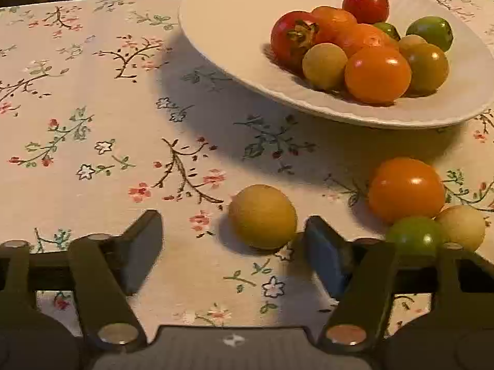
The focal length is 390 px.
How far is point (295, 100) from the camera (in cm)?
16.1
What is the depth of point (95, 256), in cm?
9.2
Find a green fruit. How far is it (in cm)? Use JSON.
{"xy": [433, 29], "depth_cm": 22.6}
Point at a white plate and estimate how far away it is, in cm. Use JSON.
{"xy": [228, 15], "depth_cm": 25.4}
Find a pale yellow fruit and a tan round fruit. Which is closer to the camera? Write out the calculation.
Pale yellow fruit: at (263, 216), depth ≈ 14.9 cm
Tan round fruit: at (323, 62), depth ≈ 20.1 cm
Comparison: 14.9 < 20.1
Closer: pale yellow fruit
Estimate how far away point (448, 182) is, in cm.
18.5
